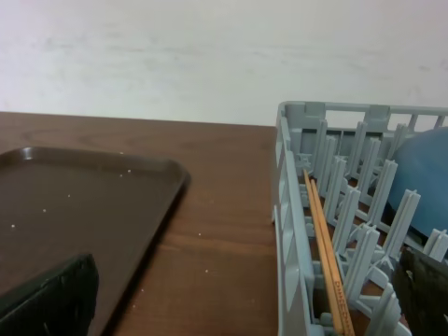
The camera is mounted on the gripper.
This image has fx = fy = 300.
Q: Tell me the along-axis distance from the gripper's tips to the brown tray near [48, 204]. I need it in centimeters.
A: about 25.2 centimeters
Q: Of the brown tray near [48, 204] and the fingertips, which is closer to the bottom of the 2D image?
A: the fingertips
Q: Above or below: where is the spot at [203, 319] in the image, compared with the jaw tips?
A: below
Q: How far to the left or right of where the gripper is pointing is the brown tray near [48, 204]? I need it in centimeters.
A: left: 24.6 centimeters
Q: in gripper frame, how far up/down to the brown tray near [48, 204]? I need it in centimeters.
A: down: 13.1 centimeters
